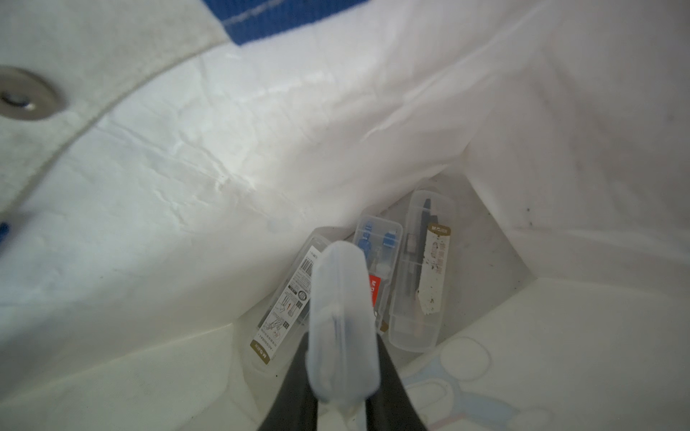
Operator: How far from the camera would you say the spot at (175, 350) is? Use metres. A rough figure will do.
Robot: It's roughly 0.20 metres from the lens.
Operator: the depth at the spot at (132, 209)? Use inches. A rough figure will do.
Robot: The spot at (132, 209) sits about 4 inches away.
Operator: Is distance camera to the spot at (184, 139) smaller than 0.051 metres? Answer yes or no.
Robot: No
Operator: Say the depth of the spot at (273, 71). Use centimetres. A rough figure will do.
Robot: Roughly 8 centimetres from the viewpoint.
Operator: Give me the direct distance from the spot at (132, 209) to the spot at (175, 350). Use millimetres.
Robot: roughly 147 millimetres
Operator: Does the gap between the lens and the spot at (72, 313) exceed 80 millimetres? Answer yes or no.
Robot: Yes
